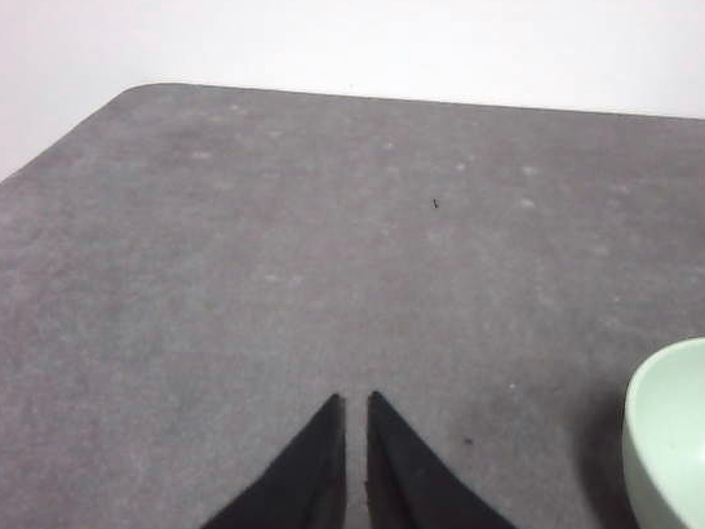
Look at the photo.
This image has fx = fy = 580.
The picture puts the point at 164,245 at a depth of 40 centimeters.
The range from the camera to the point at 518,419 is 28 centimeters.
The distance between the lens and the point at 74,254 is 39 centimeters.
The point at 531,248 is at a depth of 42 centimeters.
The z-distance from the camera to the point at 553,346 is 33 centimeters.
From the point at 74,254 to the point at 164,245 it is 6 centimeters.
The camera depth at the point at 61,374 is 29 centimeters.
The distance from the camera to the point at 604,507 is 25 centimeters.
